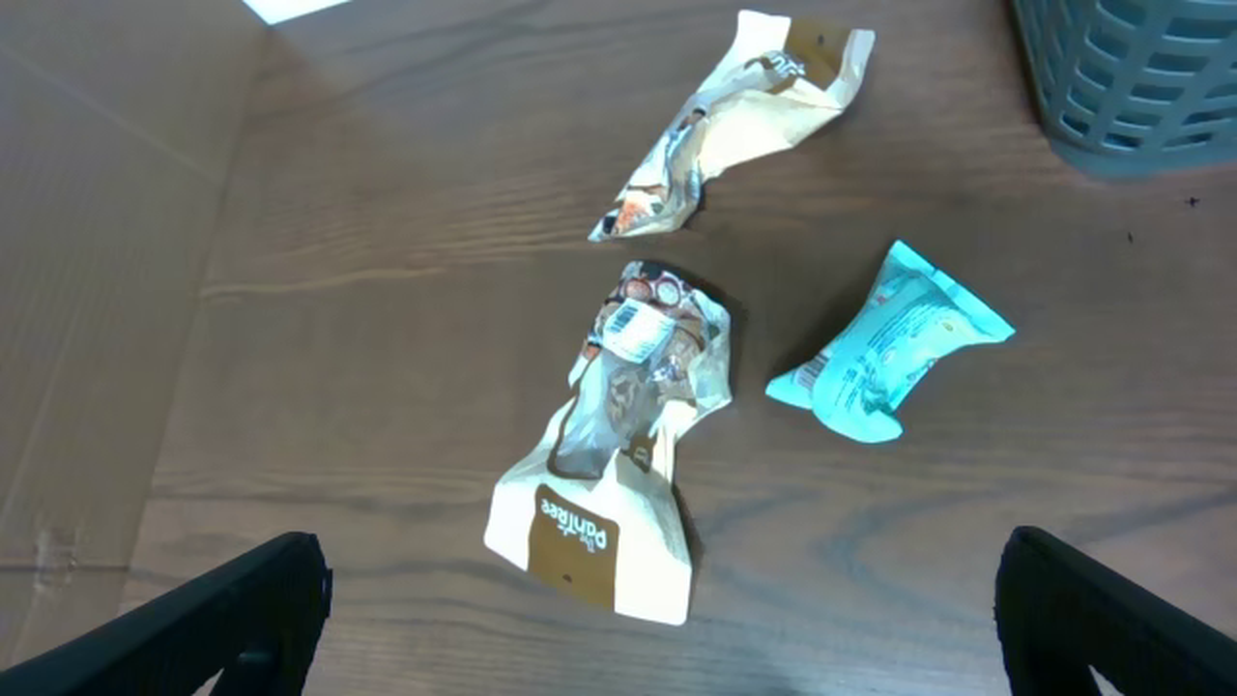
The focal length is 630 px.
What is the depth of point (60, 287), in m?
0.51
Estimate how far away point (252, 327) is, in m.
0.58
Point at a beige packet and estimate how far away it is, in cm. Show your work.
Position in the image: (586, 522)
Edge pixels: (580, 598), (652, 263)
Span in the image = √((652 − 580)² + (598 − 263)²) = 343 px
Physical span ≈ 22.2 cm
Depth = focal length × physical span / span in the image = 630 × 22.2 / 343 = 40.8 cm
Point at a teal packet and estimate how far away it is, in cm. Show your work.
Position in the image: (920, 318)
Edge pixels: (830, 427), (955, 285)
Span in the image = √((955 − 830)² + (427 − 285)²) = 189 px
Physical span ≈ 11.2 cm
Depth = focal length × physical span / span in the image = 630 × 11.2 / 189 = 37.3 cm
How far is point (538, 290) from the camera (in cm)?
48.9
